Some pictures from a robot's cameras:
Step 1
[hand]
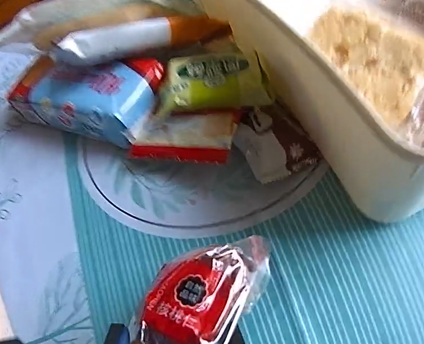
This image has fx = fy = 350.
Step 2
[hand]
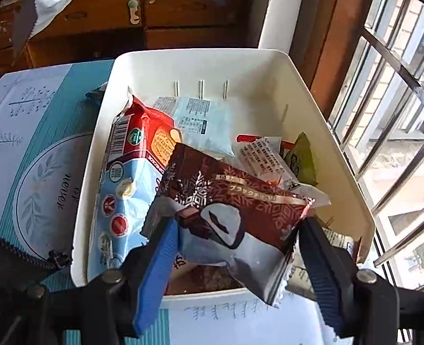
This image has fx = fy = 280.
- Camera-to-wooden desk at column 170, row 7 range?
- 0.78 m
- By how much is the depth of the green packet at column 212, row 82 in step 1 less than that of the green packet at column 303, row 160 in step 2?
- 0.10 m
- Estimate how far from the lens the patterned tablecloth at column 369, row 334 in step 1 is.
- 0.16 m
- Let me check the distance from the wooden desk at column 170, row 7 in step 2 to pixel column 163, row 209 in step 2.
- 0.86 m
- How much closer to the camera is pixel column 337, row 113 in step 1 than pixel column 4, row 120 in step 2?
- 0.24 m
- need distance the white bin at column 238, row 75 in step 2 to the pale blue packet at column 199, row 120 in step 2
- 0.12 m
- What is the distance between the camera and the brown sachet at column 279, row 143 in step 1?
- 0.21 m
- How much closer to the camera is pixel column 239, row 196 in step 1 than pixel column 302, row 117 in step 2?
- 0.12 m
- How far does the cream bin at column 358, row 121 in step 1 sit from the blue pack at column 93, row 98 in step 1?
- 0.18 m
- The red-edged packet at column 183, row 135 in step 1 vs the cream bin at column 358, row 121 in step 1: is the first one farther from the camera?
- yes
